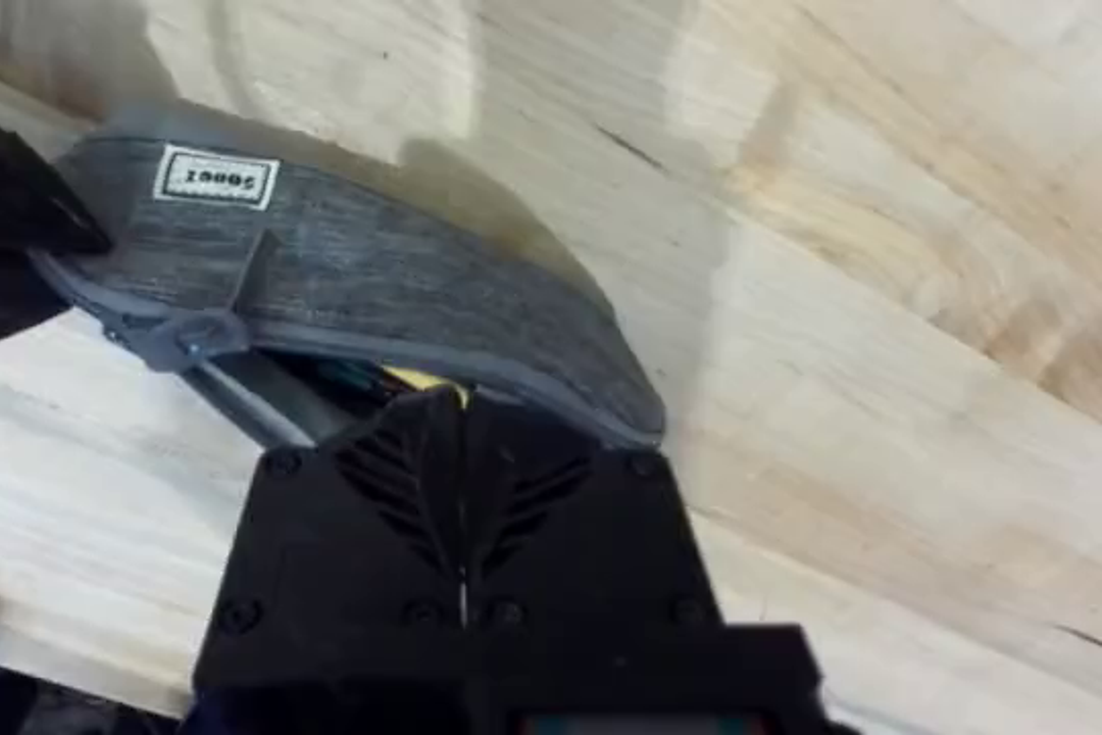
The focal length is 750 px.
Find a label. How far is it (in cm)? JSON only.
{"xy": [207, 176], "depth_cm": 24.0}
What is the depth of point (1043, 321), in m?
0.308
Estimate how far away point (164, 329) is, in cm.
20.9
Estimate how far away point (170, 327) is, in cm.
20.8
